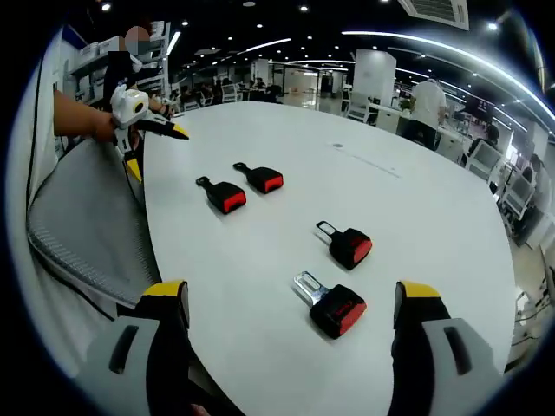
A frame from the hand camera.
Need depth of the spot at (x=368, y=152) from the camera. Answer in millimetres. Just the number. 611
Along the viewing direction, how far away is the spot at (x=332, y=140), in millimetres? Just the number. 653
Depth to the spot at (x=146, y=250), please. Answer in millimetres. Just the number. 229
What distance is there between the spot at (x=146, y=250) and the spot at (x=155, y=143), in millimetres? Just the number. 547
